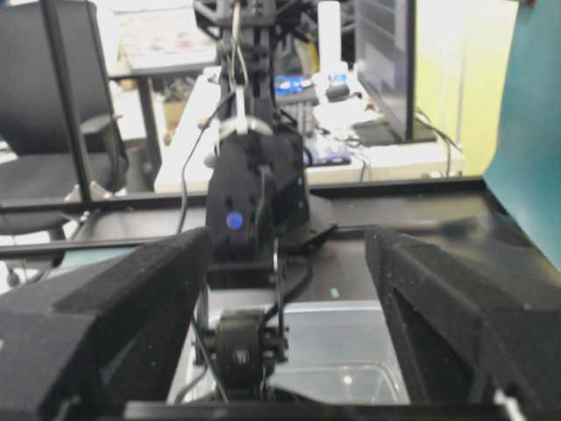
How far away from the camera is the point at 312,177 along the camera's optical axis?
45.71 inches

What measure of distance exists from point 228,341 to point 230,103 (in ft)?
0.752

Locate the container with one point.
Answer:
(351, 352)

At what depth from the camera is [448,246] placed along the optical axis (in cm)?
75.9

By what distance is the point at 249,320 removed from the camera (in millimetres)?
433

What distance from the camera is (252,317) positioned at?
0.439 meters

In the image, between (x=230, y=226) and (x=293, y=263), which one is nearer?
(x=230, y=226)

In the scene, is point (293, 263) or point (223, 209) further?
point (293, 263)

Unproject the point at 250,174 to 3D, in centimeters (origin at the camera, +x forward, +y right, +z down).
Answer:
(47.0, -2.2, -3.6)

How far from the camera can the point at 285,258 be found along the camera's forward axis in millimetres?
749

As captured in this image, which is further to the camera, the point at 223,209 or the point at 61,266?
the point at 61,266

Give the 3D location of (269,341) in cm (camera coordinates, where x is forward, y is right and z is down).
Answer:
(43.8, -0.6, 9.4)

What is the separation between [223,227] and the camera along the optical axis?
45.9 cm

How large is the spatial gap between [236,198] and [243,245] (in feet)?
0.128

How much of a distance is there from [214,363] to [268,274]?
83 millimetres

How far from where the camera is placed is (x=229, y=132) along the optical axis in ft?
1.599

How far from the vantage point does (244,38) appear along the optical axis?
0.531 meters

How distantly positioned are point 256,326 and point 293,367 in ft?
0.480
